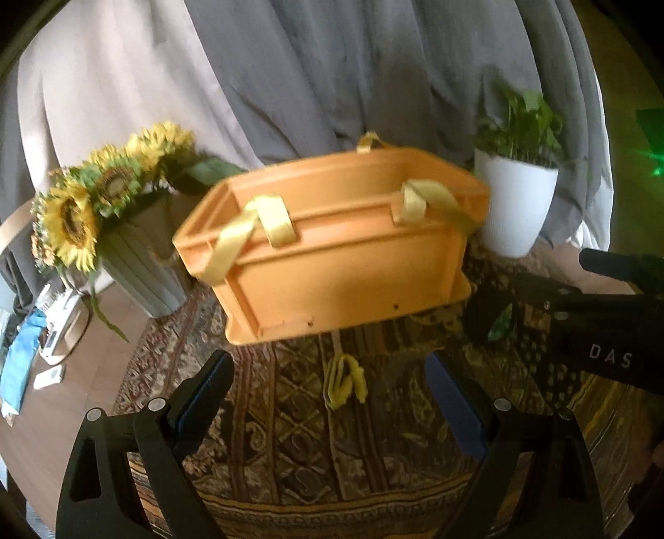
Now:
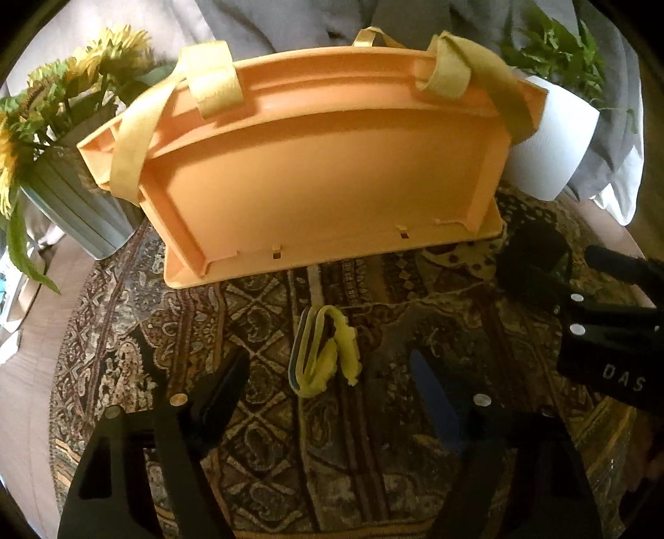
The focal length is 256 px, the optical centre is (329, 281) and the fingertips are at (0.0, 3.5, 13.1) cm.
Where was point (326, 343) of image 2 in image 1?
[345, 378]
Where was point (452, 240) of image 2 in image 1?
[430, 306]
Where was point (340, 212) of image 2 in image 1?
[352, 295]
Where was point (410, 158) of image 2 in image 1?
[394, 259]
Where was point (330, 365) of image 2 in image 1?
[348, 390]
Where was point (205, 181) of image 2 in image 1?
[264, 278]
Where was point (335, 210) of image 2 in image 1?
[349, 294]
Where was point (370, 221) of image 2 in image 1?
[372, 300]
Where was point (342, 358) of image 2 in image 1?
[355, 386]
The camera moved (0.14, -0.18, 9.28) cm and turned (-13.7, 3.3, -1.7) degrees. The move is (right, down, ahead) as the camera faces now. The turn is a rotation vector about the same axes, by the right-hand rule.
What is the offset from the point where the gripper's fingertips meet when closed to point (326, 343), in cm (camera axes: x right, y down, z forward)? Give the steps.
Match in image 1: (345, 378)
Lens distortion: too large to triangulate
Depth ≈ 14.4 cm
Right of the camera = (x - centre x) × depth / focal length = (326 - 329) × 14.4 / 256 = -0.2 cm
Down from the camera = (y - centre y) × depth / focal length = (343 - 281) × 14.4 / 256 = 3.5 cm
From the fingertips = (right, down, depth) - fingertips = (-0.2, 3.5, 14.4) - (0.0, 3.5, 13.1) = (-0.2, 0.0, 1.3) cm
Would closing now pinch that exact spot? maybe
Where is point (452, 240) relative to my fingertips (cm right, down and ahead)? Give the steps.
Match in image 1: (430, 306)
Lens distortion: too large to triangulate
Depth ≈ 18.0 cm
Right of the camera ≈ 9.5 cm
Down from the camera ≈ -3.2 cm
From the fingertips = (right, down, depth) - fingertips = (9.5, -3.2, 18.0) - (0.0, 3.5, 13.1) = (9.5, -6.7, 4.9) cm
Would closing now pinch that exact spot? no
